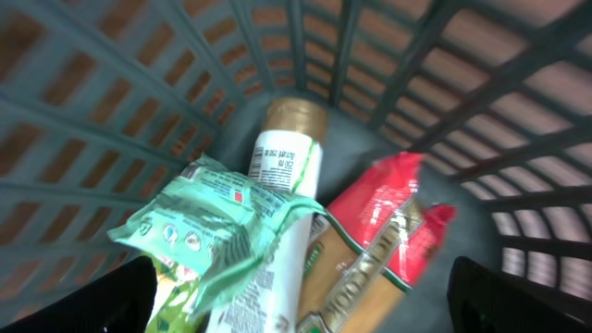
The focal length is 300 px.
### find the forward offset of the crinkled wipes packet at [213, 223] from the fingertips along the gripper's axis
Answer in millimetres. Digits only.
62

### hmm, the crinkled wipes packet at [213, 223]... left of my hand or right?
left

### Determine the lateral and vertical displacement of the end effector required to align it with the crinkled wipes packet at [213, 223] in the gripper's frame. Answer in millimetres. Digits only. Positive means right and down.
(-45, 27)

